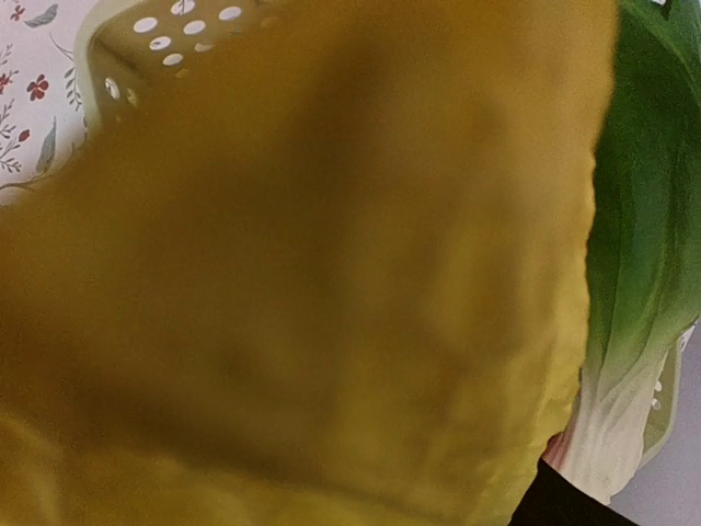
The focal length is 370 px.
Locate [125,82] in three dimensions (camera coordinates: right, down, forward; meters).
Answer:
(-0.079, -0.062, 0.103)

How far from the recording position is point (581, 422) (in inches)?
4.92

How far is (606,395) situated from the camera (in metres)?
0.114

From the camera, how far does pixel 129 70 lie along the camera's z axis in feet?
0.348

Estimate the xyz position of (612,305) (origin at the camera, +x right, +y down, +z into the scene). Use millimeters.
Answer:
(79, 13, 93)

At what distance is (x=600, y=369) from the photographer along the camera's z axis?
0.110 metres

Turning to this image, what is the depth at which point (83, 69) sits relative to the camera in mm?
85

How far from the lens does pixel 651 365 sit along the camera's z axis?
10.3 cm

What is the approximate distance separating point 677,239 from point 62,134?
269 mm

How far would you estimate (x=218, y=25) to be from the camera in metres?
0.116

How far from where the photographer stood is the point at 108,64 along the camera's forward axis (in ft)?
0.311

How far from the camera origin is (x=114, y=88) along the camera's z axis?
98mm

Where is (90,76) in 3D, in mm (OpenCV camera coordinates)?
(-81, -58, 86)
